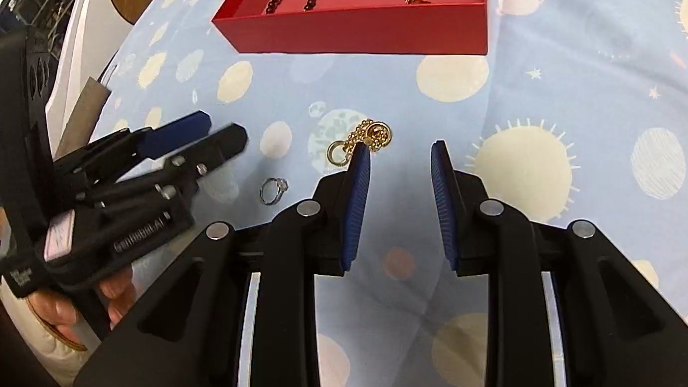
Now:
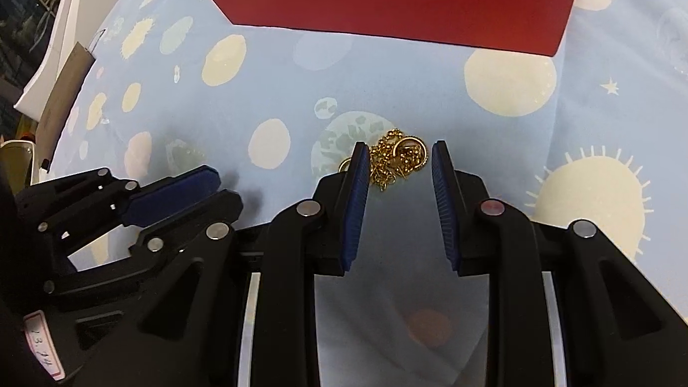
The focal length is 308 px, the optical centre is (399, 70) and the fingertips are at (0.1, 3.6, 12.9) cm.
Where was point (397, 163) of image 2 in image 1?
[369, 142]
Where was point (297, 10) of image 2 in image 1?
[290, 39]
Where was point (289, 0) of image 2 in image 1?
[284, 32]
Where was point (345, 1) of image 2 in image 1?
[325, 29]
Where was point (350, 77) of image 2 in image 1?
[333, 85]
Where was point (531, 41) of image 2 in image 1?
[468, 45]
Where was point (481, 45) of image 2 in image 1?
[431, 52]
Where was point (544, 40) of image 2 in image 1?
[477, 43]
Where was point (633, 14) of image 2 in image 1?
[560, 13]
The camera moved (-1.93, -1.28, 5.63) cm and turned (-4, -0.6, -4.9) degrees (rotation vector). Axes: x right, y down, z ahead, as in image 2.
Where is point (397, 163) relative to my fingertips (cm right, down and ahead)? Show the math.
Same point in image 1: (369, 142)
Lens distortion: small
Corrected for the turn = (369, 142) rotated by (4, 0.6, 4.9) degrees = (368, 117)
Parallax in y = 117 − 163 = -46 px
Pixels from centre = 117 − 70 = 47 px
Depth = (focal length × move down − pixels from centre × move ahead) / parallax = (308 × (-1.28) − 47 × 5.63) / (-46) = (-394.24 − 264.61) / (-46) = -658.85 / (-46) = 14.3 cm
Right of the camera ≈ -0.1 cm
Down from the camera ≈ 4.5 cm
Offset = (right, down, depth) − fingertips = (-0.1, 4.5, 14.3) − (0.1, 3.6, 12.9) = (-0.2, 0.9, 1.4) cm
Between the fingers? maybe
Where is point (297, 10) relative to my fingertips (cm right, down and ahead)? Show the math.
Same point in image 1: (290, 39)
Lens distortion: small
Corrected for the turn = (290, 39) rotated by (4, 0.6, 4.9) degrees = (296, 8)
Parallax in y = 8 − 10 = -2 px, too small to triangulate
Depth ≈ 18.5 cm
Right of the camera ≈ -6.5 cm
Down from the camera ≈ -3.8 cm
Offset = (right, down, depth) − fingertips = (-6.5, -3.8, 18.5) − (0.1, 3.6, 12.9) = (-6.6, -7.4, 5.6) cm
Between the fingers? no
